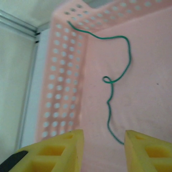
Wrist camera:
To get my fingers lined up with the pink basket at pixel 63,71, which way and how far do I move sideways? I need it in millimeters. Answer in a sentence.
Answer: In the left-right direction, the pink basket at pixel 63,71 is displaced from the claw by 68 millimetres left.
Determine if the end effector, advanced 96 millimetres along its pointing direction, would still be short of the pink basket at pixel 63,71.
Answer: yes
